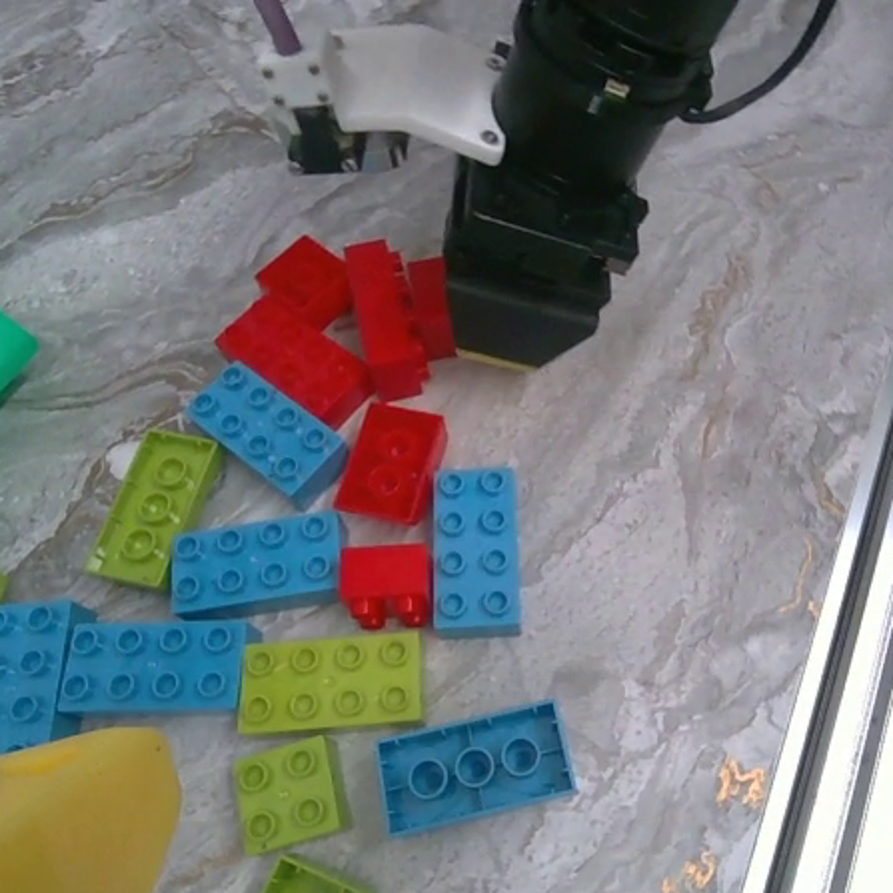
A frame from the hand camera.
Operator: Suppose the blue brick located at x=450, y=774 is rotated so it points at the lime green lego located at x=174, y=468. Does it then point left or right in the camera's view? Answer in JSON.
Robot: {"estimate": "left"}
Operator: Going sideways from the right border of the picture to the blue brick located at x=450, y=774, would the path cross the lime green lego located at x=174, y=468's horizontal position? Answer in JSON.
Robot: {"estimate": "no"}
